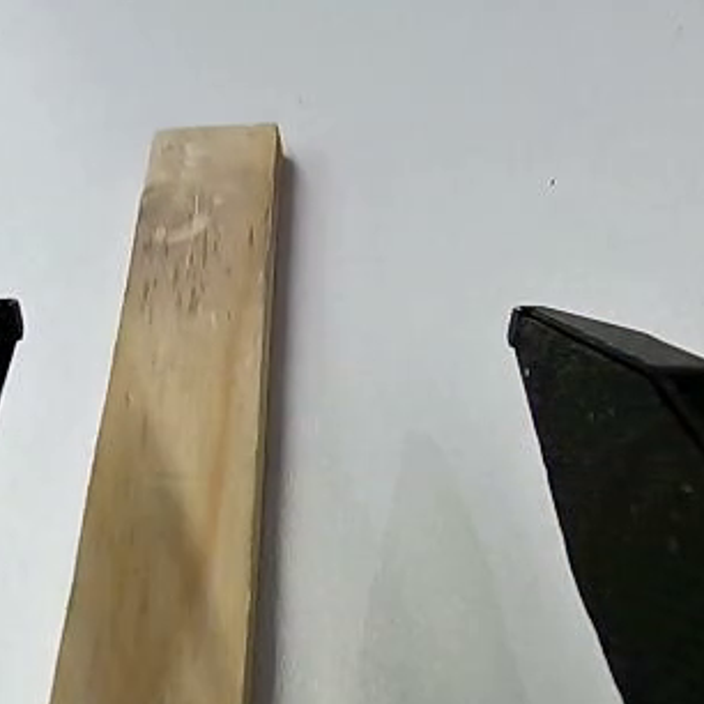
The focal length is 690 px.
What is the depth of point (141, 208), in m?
0.138
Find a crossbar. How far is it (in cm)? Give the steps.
Location: (187, 422)
Endpoints: (97, 441), (263, 451)
Size in pixels = √((263 - 97)² + (451 - 441)²) = 166 px
True size ≈ 2.7 cm
Distance = focal length · true size / size in pixels = 690 · 2.7 / 166 = 11.2 cm
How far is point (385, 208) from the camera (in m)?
0.146
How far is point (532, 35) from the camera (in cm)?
16.5
